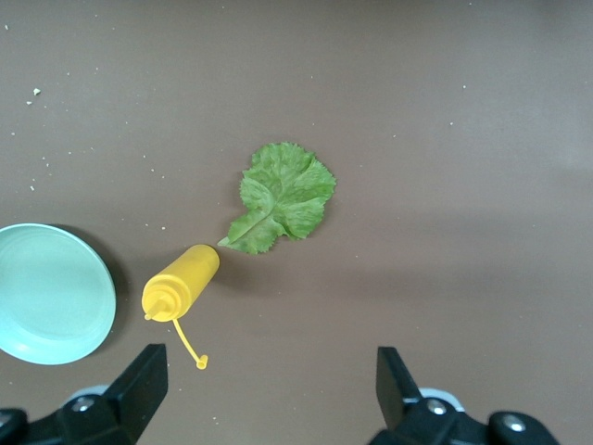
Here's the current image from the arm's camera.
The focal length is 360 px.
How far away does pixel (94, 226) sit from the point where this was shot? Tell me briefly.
About 480 millimeters from the camera.

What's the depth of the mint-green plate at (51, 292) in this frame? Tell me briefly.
Depth: 494 millimeters.

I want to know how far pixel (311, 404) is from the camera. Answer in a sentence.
That's 525 millimeters.

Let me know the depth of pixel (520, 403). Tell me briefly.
Depth: 520 millimeters.

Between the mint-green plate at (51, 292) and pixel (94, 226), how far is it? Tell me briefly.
Approximately 116 millimeters.

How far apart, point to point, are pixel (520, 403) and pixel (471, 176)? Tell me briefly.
Best guess: 345 millimeters.

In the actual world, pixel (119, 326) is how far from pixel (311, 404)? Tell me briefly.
About 301 millimeters.

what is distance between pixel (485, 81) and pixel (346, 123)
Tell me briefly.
About 177 millimeters apart.

